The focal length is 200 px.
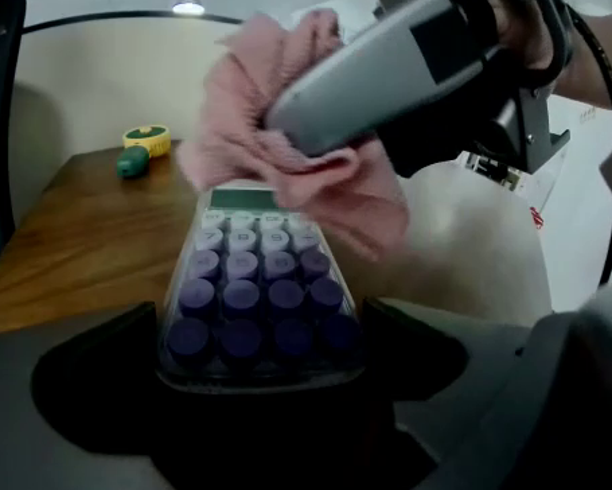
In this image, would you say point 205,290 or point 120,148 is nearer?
point 205,290

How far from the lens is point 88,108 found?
17.8 centimetres

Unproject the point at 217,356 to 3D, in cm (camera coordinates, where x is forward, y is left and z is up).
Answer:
(7.4, 3.3, -4.6)

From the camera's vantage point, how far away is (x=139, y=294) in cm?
9.8

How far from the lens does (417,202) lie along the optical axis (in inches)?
11.16

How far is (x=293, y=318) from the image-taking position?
8.7 cm

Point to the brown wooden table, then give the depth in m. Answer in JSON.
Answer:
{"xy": [84, 248], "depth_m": 0.102}

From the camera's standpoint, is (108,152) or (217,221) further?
(108,152)

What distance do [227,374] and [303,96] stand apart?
10.9 centimetres

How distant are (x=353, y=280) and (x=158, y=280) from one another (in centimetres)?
13.2

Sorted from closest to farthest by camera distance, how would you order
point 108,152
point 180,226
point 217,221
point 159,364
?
1. point 159,364
2. point 217,221
3. point 180,226
4. point 108,152

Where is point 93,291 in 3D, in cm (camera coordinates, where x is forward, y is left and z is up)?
(8.6, 12.8, -3.7)

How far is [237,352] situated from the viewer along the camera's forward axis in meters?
0.069

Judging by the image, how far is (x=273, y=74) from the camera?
0.066 meters

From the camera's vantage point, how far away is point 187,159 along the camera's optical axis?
0.073 m

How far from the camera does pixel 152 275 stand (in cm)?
11.0

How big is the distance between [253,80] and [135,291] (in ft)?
0.441

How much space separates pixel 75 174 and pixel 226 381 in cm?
34.3
